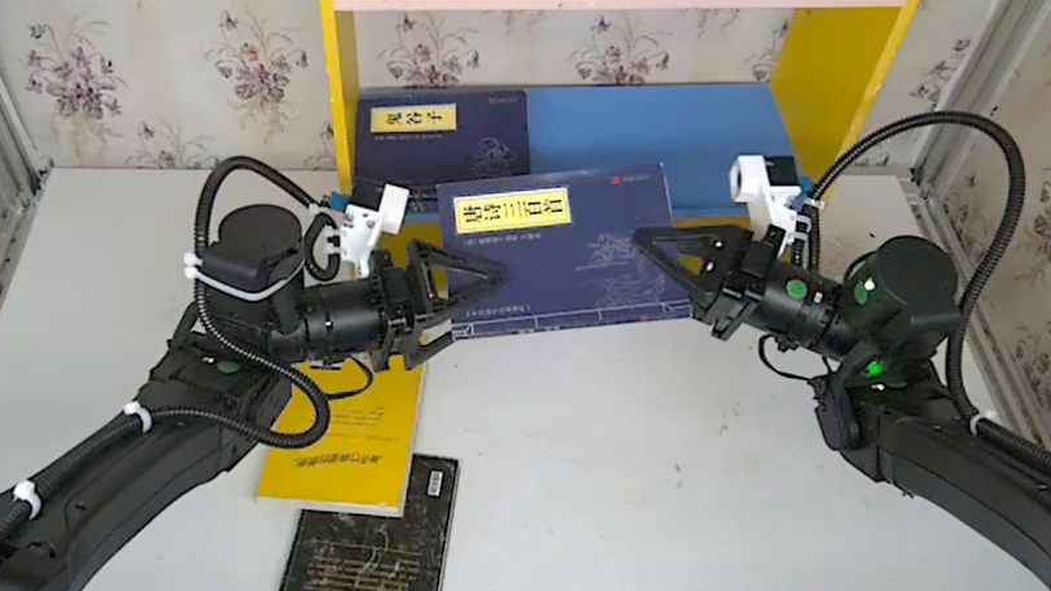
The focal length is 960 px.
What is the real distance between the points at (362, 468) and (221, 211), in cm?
37.2
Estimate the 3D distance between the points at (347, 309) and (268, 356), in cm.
7.5
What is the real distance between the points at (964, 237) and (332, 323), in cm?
93.0
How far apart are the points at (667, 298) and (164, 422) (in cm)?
38.2
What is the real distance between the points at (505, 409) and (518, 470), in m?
0.067
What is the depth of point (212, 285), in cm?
64.0
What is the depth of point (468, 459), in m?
0.977
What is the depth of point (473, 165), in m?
1.012
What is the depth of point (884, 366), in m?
0.692
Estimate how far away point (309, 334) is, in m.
0.698
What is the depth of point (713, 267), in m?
0.724
